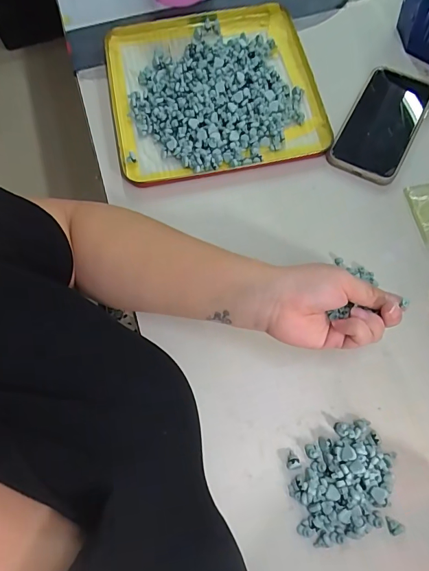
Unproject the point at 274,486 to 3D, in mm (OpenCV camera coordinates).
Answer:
(52, 174, 333)

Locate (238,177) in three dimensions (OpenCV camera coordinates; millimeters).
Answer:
(27, -121, 457)

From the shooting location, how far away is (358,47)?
2.069 ft

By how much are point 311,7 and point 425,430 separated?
620 millimetres

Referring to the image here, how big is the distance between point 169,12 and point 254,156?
27.5cm

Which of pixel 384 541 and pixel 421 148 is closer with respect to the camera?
pixel 384 541

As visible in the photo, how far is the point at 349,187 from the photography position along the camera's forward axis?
44.8cm

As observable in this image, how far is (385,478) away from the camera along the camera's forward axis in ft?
1.073

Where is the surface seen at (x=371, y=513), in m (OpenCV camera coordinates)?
(0.132, 0.191, 0.321)

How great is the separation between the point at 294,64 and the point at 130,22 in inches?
9.09

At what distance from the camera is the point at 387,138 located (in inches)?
17.67

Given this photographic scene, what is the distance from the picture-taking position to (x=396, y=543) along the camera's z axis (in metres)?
0.315

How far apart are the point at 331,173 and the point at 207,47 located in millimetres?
229

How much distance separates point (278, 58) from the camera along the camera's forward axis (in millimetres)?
516

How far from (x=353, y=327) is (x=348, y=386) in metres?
0.078

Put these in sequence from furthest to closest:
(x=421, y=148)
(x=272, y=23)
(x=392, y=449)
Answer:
(x=272, y=23), (x=421, y=148), (x=392, y=449)

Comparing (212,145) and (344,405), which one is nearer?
(344,405)

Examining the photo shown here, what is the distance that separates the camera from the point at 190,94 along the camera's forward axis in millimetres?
488

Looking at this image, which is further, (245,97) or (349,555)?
(245,97)

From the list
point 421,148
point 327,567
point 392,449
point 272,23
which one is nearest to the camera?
point 327,567

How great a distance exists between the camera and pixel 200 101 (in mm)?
476

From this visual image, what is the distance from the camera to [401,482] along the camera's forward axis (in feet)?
1.082

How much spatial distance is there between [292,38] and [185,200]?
267mm
